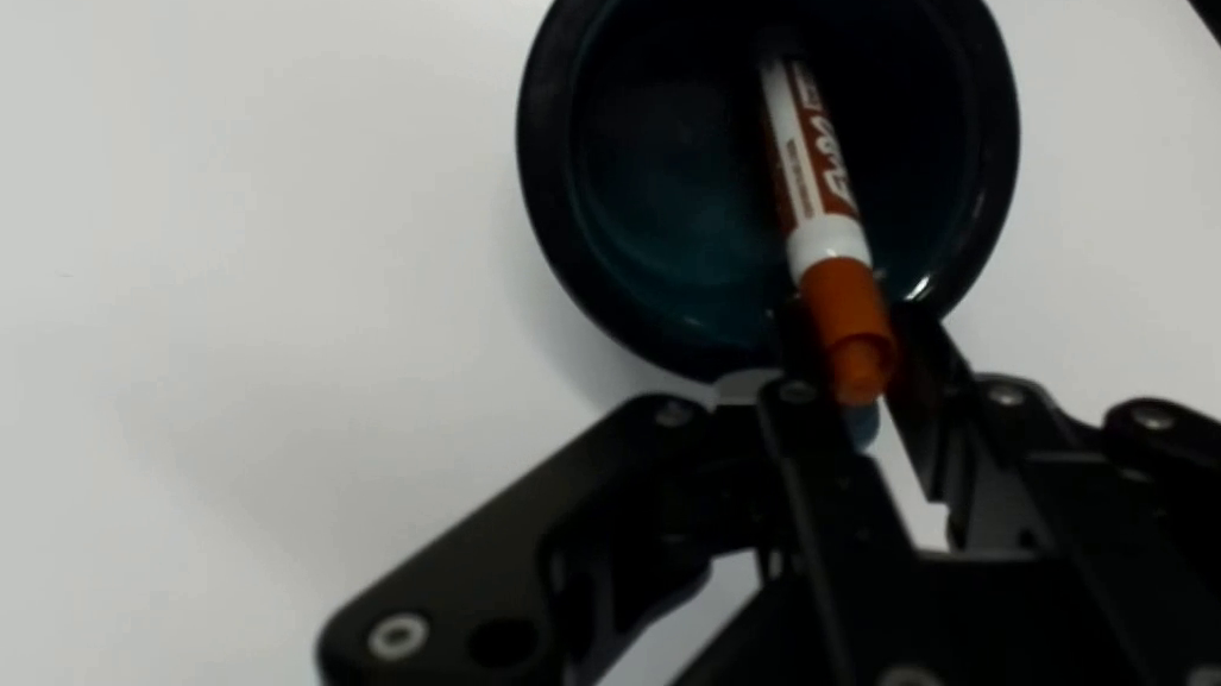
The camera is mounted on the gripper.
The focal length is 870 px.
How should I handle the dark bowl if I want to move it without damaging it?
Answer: Hold it firmly by its sides and set it down gently, since it could chip or crack if dropped.
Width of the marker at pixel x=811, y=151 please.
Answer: 0.6 in or so.
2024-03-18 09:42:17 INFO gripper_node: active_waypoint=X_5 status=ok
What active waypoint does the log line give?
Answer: The log line gives the active waypoint as X_5.
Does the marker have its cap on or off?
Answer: The marker has its cap on.
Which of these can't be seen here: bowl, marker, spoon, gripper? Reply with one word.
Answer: Spoon
